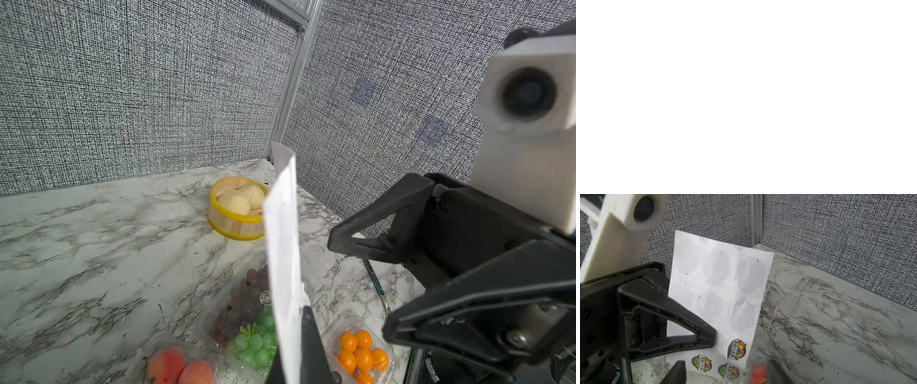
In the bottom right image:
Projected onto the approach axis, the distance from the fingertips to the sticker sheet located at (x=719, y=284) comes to 0.043 meters.
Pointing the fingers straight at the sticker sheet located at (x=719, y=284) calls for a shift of 0.007 meters left and 0.031 meters up.
